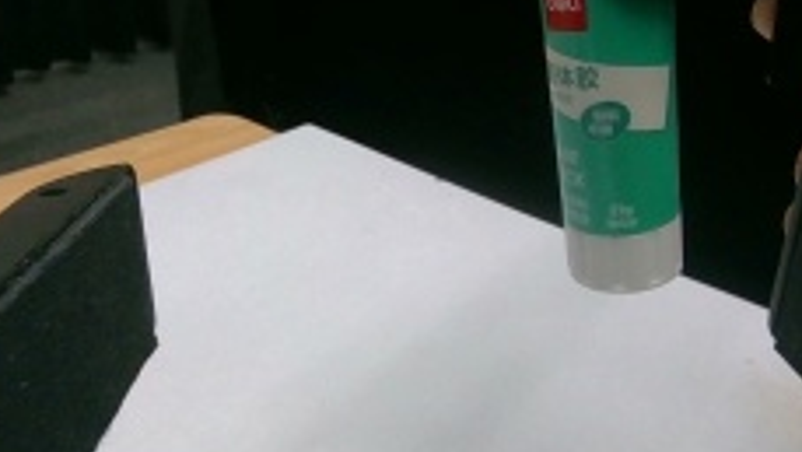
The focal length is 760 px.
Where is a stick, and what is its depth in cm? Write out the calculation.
Pixel: (611, 82)
Opposite edges: (546, 57), (672, 51)
Apparent span = sqrt((672 - 546)**2 + (57 - 51)**2) = 126 px
Real span ~ 2.3 cm
Depth = focal length * real span / apparent span = 760 * 2.3 / 126 = 13.9 cm
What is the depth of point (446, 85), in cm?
123.1
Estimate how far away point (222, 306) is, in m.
0.39
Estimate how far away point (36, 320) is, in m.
0.07
